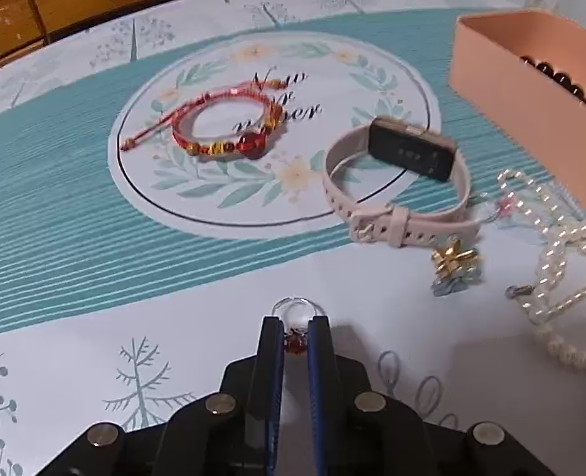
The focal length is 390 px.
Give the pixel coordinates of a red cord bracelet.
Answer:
[226,130]

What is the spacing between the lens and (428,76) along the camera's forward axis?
23.6 centimetres

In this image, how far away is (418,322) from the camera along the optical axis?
0.138m

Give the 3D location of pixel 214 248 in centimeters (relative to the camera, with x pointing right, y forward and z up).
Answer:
(-3.4, 16.5, -0.5)

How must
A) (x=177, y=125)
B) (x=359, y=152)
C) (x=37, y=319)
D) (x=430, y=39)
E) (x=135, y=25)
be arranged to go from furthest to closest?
(x=135, y=25)
(x=430, y=39)
(x=177, y=125)
(x=359, y=152)
(x=37, y=319)

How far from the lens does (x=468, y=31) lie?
0.185 meters

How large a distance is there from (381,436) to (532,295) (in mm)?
107

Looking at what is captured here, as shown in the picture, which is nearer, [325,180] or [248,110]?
[325,180]

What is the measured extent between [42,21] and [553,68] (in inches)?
38.18

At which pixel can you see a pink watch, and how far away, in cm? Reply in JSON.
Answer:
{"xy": [395, 186], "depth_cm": 17.9}

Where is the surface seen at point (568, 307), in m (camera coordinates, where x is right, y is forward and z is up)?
(0.117, 0.133, -0.031)

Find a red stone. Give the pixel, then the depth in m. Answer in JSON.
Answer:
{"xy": [296, 341], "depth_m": 0.136}

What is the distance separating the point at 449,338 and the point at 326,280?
53 millimetres

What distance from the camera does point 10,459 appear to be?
10.9cm

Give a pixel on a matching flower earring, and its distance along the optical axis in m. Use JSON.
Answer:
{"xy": [455, 268], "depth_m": 0.135}

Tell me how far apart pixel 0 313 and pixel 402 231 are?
0.194 meters

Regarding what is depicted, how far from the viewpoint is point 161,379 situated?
132 millimetres

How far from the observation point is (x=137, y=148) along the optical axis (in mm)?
211

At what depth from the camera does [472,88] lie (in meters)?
0.207

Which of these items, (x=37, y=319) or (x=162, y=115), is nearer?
(x=37, y=319)

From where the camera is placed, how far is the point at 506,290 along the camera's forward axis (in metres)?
0.141
